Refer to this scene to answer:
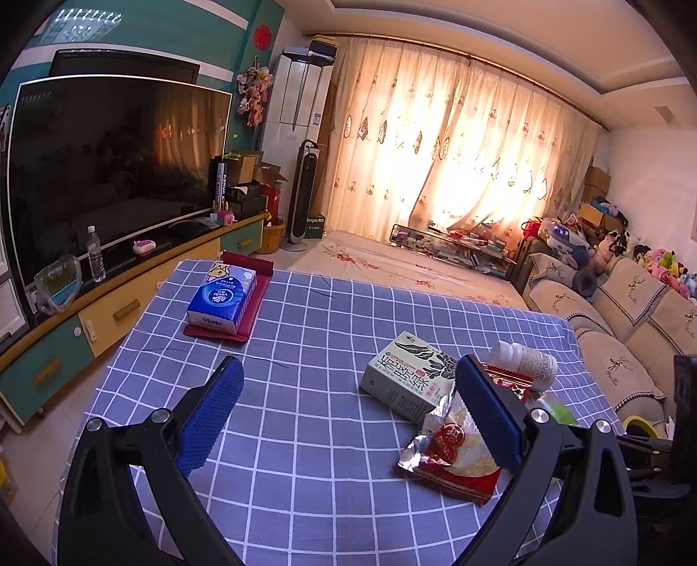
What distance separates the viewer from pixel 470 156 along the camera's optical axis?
2.24m

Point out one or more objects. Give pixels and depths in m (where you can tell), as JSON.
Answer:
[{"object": "sofa", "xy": [632, 314]}, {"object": "book", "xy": [410, 379], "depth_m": 0.208}, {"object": "blue tissue pack", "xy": [222, 298], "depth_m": 0.246}, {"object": "TV cabinet", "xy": [109, 305]}]

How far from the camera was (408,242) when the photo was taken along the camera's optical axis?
2492 mm

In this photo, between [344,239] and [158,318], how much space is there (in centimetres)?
215.1

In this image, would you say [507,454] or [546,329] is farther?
[546,329]

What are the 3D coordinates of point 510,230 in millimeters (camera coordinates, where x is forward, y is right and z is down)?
(2401, 1731, -605)

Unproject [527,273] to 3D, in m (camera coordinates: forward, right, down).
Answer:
(1.980, 1.602, -0.123)

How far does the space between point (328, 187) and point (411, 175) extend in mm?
863

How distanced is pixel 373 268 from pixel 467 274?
893 mm

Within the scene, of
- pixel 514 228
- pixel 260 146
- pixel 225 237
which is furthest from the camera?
pixel 514 228

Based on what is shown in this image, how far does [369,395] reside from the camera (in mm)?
222

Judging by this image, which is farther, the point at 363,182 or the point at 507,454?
the point at 363,182

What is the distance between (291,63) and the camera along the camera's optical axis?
170.9 cm

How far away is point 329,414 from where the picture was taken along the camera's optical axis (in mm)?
196

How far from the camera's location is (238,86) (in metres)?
1.57

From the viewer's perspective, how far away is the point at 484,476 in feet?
0.45

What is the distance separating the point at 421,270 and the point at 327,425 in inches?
75.83

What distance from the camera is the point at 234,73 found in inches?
59.36
